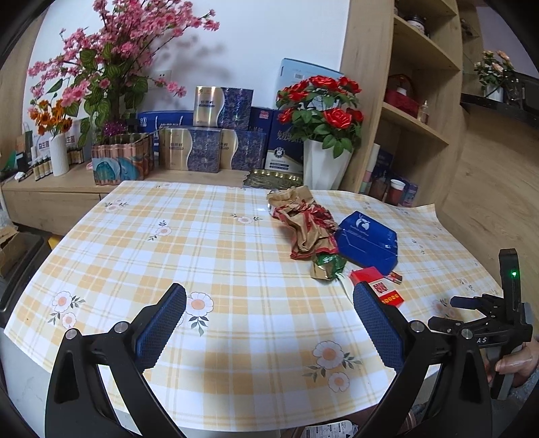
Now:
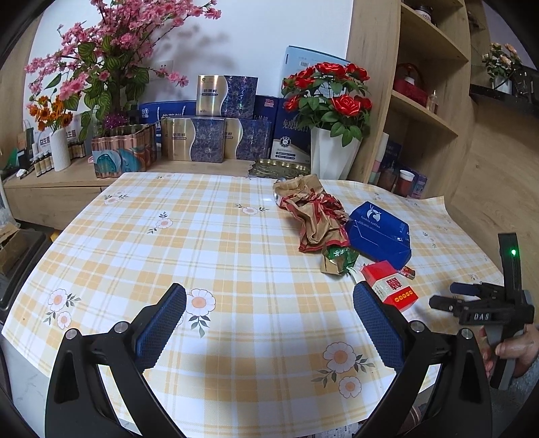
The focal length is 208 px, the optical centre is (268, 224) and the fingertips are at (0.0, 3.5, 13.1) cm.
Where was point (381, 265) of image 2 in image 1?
[368, 271]
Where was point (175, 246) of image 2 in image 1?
[175, 253]
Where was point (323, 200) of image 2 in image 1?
[313, 210]
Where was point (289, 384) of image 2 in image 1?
[282, 378]
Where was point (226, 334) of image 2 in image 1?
[223, 333]
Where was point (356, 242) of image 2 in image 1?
[344, 249]
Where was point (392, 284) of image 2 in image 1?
[378, 288]
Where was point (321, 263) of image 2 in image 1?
[311, 269]
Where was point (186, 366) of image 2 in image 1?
[186, 361]
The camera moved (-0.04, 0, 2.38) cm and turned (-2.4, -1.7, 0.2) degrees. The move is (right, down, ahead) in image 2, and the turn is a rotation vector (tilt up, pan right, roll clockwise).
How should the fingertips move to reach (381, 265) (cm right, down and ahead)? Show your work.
Same point in image 1: (368, 271)
Lens distortion: too large to triangulate
Depth ~ 28.6 cm
Right of the camera ~ 17.7 cm
Down from the camera ~ 6.5 cm
From the fingertips = (right, down, depth) - fingertips = (17.7, 6.5, 28.6) - (0.0, 3.5, 13.1) = (17.7, 3.0, 15.5) cm
Would closing now pinch that exact spot? no
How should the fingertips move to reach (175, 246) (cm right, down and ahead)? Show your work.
Same point in image 1: (175, 253)
Lens distortion: small
Corrected for the turn = (175, 253) rotated by (2.4, 1.7, -0.2) degrees = (183, 244)
Shift in x = 183 - 175 = 8 px, too small to triangulate
Depth ~ 29.4 cm
Right of the camera ~ -14.1 cm
Down from the camera ~ 3.5 cm
From the fingertips = (right, down, depth) - fingertips = (-14.1, 3.5, 29.4) - (0.0, 3.5, 13.1) = (-14.1, 0.0, 16.3) cm
Would closing now pinch that exact spot? no
